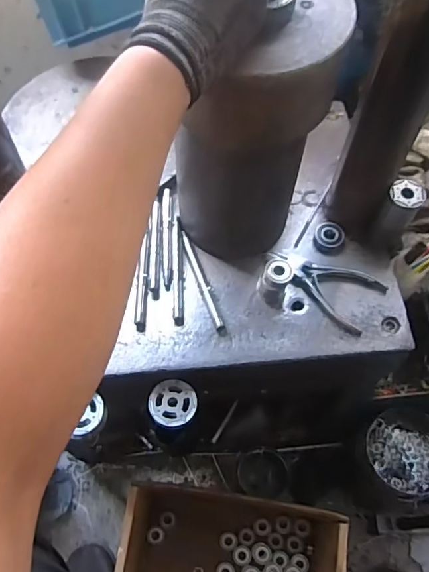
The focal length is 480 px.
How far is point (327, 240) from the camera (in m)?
0.572
